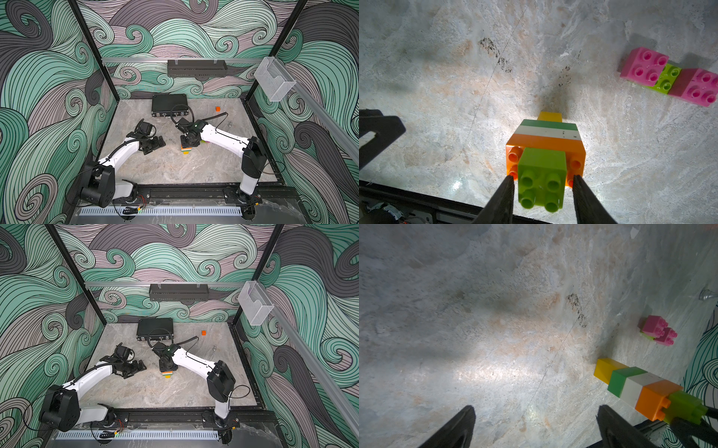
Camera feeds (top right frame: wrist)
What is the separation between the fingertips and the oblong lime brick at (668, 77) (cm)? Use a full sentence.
Measured at the fingertips, my distance to the oblong lime brick at (668, 77) is 19.0 centimetres.
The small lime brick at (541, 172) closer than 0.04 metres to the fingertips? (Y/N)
Y.
